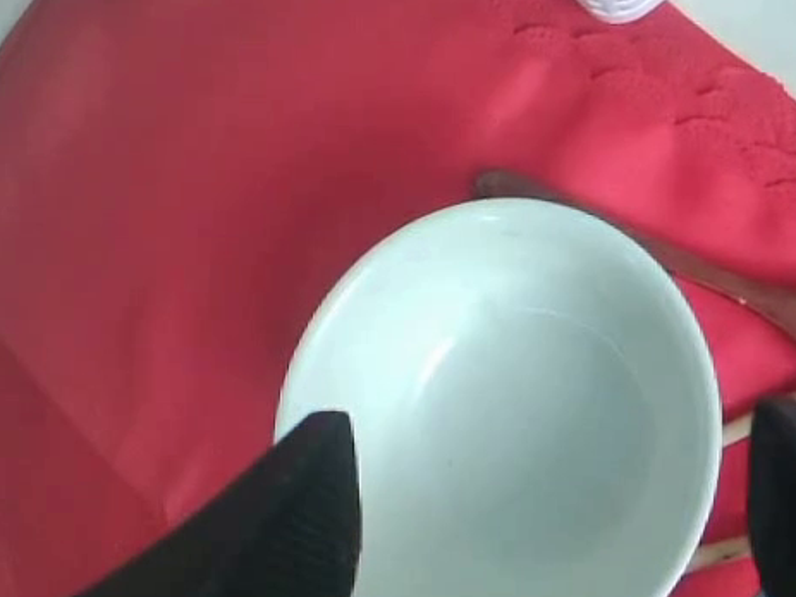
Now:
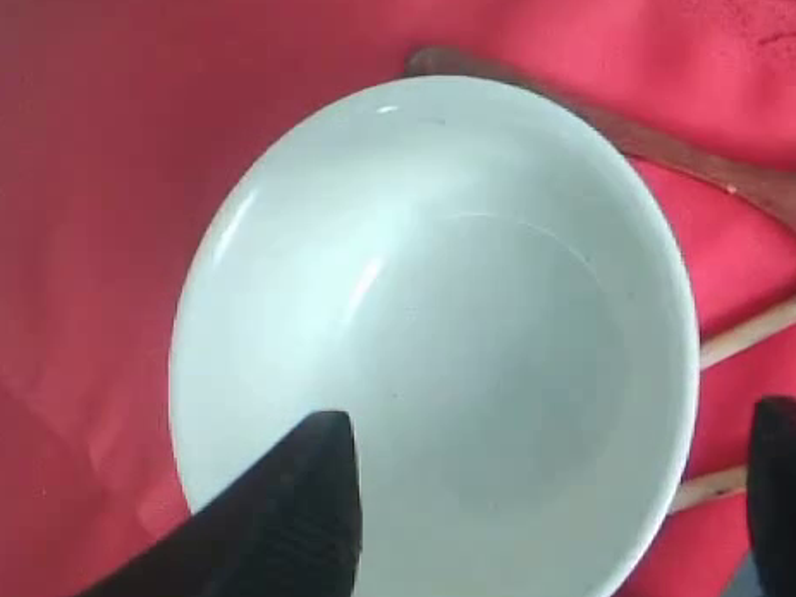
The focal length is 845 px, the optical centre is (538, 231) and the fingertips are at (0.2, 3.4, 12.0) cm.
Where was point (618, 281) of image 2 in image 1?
[649, 371]
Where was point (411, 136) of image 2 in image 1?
[486, 245]
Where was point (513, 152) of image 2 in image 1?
[571, 261]
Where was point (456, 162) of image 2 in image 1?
[521, 267]
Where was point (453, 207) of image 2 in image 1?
[514, 304]
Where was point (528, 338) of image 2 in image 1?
[569, 417]
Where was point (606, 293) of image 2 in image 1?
[638, 380]
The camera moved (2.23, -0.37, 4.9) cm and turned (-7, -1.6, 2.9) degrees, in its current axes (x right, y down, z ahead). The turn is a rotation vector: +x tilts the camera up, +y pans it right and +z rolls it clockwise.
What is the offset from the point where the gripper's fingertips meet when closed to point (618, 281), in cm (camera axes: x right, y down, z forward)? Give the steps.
Match in image 1: (649, 371)
Lens distortion: small
Corrected for the turn = (649, 371) rotated by (7, 1.6, -2.9) degrees = (676, 261)
Disparity in x = 676 − 618 = 58 px
Pixels from centre = 676 − 538 = 138 px
Depth = (focal length × move right − pixels from centre × move ahead) / disparity = (845 × 2.23 − 138 × 4.9) / 58 = (1884.35 − 676.2) / 58 = 1208.15 / 58 = 20.8 cm
Right of the camera = (x − centre x) × depth / focal length = (618 − 538) × 20.8 / 845 = 2.0 cm
Down from the camera = (y − centre y) × depth / focal length = (281 − 231) × 20.8 / 845 = 1.2 cm
Offset = (right, down, depth) − fingertips = (2.0, 1.2, 20.8) − (0.2, 3.4, 12.0) = (1.8, -2.2, 8.8) cm
Is that point where the fingertips would close? no
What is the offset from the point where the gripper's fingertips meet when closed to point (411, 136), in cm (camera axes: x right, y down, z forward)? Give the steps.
Match in image 1: (486, 245)
Lens distortion: small
Corrected for the turn = (486, 245) rotated by (7, 1.6, -2.9) degrees = (508, 144)
Disparity in x = 508 − 411 = 97 px
Pixels from centre = 508 − 538 = -30 px
Depth = (focal length × move right − pixels from centre × move ahead) / disparity = (845 × 2.23 − (-30) × 4.9) / 97 = (1884.35 − (-147)) / 97 = 2031.35 / 97 = 20.9 cm
Right of the camera = (x − centre x) × depth / focal length = (411 − 538) × 20.9 / 845 = -3.1 cm
Down from the camera = (y − centre y) × depth / focal length = (136 − 231) × 20.9 / 845 = -2.3 cm
Offset = (right, down, depth) − fingertips = (-3.1, -2.3, 20.9) − (0.2, 3.4, 12.0) = (-3.3, -5.7, 8.9) cm
Is that point where the fingertips would close? no
